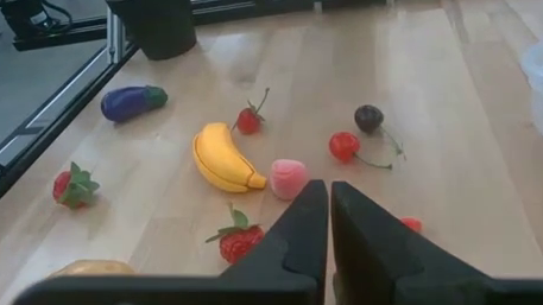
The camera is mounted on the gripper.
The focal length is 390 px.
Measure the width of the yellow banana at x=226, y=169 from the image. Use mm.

Roughly 35 millimeters.

